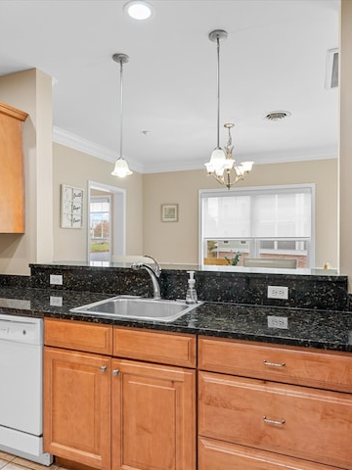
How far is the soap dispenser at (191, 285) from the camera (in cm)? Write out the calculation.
Opposite edges: (191, 271), (191, 304)
Actual size ≈ 19.9 cm
Apparent size = 304 - 271 = 33 px
Focal length ≈ 360 px
Depth = focal length * actual size / apparent size = 360 * 19.9 / 33 = 217.1 cm
